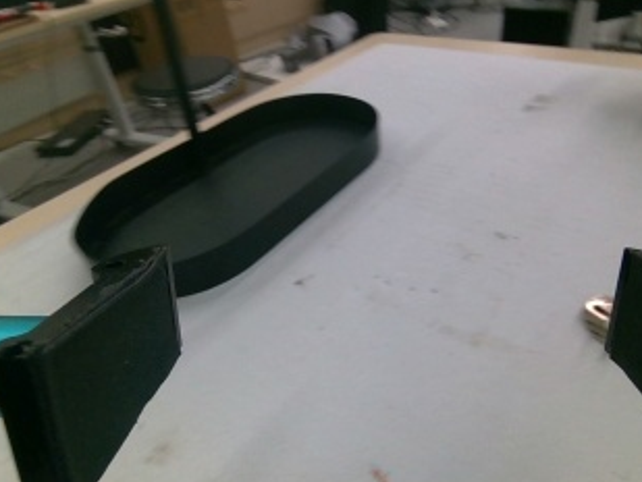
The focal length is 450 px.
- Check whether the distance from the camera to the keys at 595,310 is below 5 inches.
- Nope.
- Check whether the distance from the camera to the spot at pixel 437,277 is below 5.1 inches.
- Nope.
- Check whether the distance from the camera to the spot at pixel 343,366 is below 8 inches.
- Nope.
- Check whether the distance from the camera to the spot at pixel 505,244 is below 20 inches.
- Yep.
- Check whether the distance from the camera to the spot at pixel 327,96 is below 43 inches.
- Yep.
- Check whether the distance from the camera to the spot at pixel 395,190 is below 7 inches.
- Nope.
